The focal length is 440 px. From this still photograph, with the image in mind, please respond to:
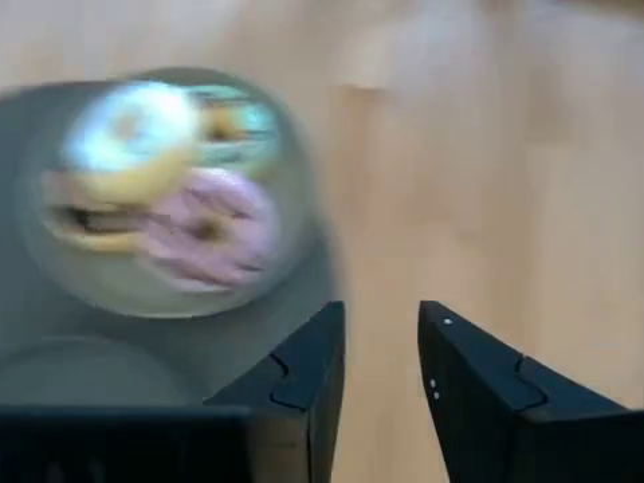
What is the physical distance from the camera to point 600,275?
32.7cm

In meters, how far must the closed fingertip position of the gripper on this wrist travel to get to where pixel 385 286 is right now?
0.215

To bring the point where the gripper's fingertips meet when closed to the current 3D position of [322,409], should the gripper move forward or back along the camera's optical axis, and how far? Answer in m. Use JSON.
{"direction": "back", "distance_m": 0.042}

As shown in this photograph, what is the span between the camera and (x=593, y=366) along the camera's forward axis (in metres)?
0.305

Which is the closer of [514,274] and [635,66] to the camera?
[514,274]

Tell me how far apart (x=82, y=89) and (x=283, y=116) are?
176mm

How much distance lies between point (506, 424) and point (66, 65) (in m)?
0.432

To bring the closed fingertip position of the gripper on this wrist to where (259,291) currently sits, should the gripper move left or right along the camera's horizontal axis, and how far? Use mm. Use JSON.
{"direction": "left", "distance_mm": 57}

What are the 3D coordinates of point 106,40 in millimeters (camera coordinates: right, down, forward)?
(-185, -173, 383)

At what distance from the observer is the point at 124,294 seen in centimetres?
29.7

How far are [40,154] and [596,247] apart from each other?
0.443m

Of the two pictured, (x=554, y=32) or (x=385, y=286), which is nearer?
(x=385, y=286)

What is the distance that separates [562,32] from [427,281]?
287mm

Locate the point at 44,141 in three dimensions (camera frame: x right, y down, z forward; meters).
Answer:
(-0.216, -0.078, 0.349)

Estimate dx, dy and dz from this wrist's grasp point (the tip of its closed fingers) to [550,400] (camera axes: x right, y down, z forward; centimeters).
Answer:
(1.6, 0.2, -5.0)

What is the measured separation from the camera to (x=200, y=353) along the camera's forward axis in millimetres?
302

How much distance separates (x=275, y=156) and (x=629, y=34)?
0.373 meters

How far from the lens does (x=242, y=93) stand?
328 millimetres

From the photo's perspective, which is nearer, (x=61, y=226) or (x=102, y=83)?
(x=61, y=226)

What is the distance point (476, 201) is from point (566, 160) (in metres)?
0.093

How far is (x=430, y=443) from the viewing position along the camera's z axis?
11.32 inches

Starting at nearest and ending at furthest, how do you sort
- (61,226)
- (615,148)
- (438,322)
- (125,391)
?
(438,322) < (125,391) < (61,226) < (615,148)

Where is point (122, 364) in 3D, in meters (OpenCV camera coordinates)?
(-0.130, 0.081, 0.290)

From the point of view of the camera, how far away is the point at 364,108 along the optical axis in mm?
368

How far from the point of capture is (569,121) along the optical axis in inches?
14.63

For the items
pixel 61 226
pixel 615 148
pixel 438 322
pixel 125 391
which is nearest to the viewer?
pixel 438 322

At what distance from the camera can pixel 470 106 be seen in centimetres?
37.3
